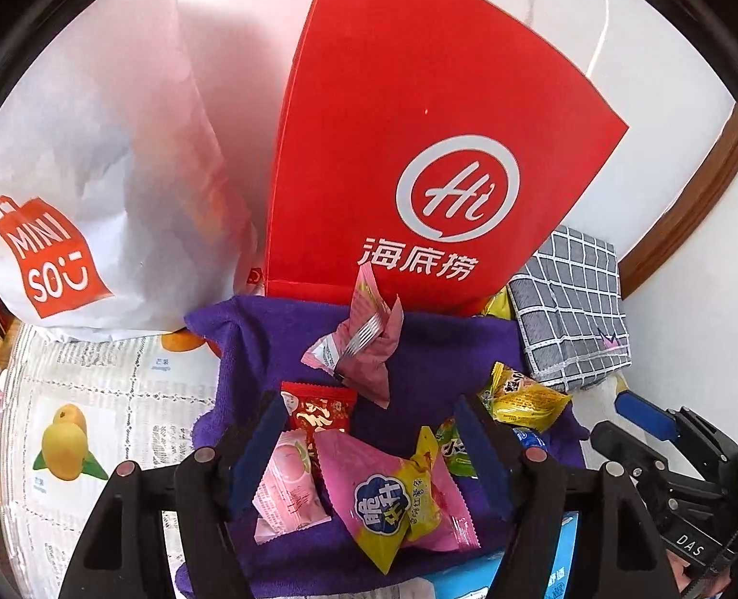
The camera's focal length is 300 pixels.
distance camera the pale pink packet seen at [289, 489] Approximately 14.4 cm.
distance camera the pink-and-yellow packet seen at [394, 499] Approximately 13.1 cm.
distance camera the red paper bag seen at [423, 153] Approximately 14.6 cm.
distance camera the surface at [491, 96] Approximately 11.9 cm.
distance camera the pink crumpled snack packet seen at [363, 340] Approximately 19.3 cm.
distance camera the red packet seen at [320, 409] Approximately 19.0 cm.
